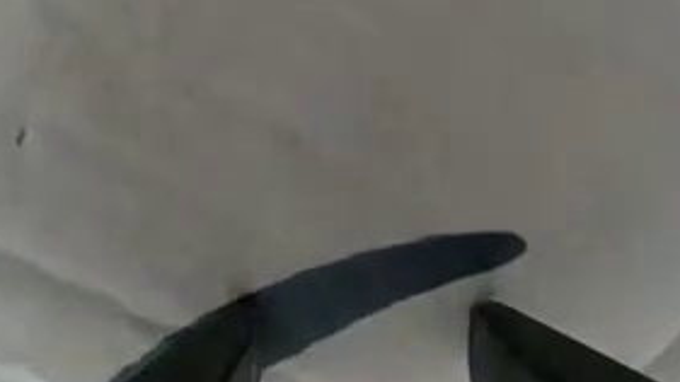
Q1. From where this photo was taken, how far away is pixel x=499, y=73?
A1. About 9.9 cm.

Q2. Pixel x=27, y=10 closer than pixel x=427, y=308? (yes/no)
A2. Yes.

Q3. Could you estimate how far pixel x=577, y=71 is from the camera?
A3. About 10.0 cm.

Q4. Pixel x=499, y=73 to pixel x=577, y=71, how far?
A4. About 1.0 cm.

